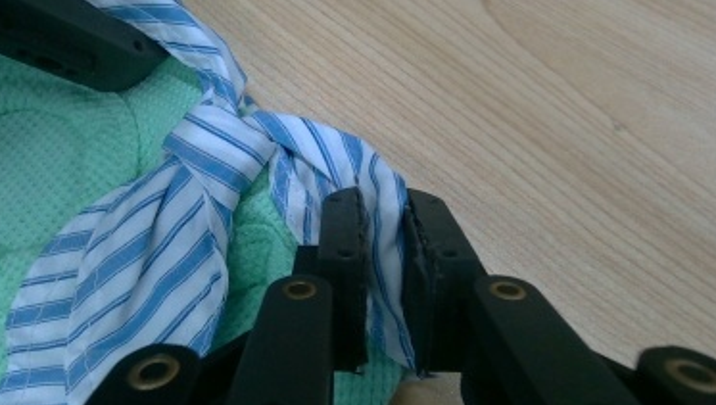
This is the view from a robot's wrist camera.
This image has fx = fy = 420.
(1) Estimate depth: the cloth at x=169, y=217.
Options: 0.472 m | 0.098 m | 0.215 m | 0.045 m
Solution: 0.098 m
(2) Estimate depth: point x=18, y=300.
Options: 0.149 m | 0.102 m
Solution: 0.102 m
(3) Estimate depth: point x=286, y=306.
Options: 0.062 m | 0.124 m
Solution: 0.062 m
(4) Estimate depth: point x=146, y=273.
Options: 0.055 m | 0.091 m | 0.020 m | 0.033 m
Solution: 0.091 m
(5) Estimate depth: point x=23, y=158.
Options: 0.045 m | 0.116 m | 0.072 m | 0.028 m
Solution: 0.116 m
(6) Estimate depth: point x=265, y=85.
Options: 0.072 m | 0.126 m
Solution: 0.126 m
